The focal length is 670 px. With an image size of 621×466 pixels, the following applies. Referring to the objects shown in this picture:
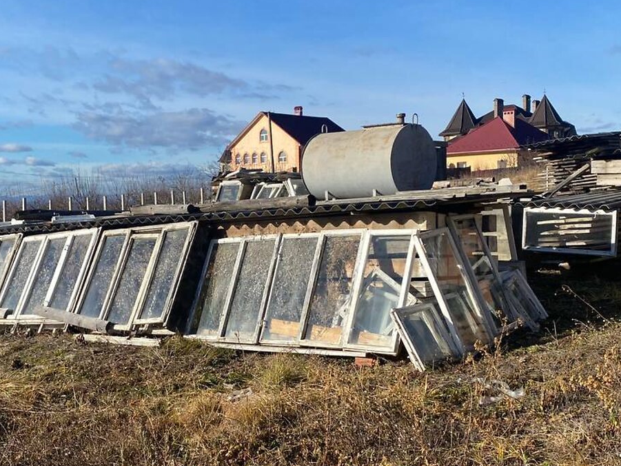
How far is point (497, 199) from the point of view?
357 inches

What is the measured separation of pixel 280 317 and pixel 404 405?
10.3 feet

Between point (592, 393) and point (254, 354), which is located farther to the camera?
point (254, 354)

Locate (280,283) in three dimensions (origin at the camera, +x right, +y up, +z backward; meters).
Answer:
(-0.43, -0.71, -9.36)

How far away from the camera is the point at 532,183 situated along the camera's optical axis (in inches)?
924

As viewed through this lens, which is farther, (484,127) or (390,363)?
(484,127)

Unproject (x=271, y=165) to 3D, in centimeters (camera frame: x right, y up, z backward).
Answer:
(-294, 494, -4972)

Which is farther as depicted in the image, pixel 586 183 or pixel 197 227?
pixel 586 183

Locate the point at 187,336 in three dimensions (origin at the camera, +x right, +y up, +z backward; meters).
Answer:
(-1.78, -1.50, -9.58)

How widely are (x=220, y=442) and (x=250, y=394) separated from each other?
164 centimetres

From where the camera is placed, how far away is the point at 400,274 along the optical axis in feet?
28.5

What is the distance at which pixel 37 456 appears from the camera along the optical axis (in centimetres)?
511

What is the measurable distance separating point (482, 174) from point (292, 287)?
112ft

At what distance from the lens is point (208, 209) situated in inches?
426

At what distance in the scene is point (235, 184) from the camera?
73.4ft

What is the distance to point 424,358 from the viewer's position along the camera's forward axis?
25.1 ft

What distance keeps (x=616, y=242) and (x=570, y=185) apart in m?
3.56

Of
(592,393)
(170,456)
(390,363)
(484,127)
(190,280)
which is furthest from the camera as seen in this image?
(484,127)

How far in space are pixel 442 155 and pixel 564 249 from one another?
873 cm

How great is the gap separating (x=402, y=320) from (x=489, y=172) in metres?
34.9

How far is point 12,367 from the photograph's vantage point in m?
8.64

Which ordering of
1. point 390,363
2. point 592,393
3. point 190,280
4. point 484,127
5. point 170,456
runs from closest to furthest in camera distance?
point 170,456 → point 592,393 → point 390,363 → point 190,280 → point 484,127

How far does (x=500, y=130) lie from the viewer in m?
49.8
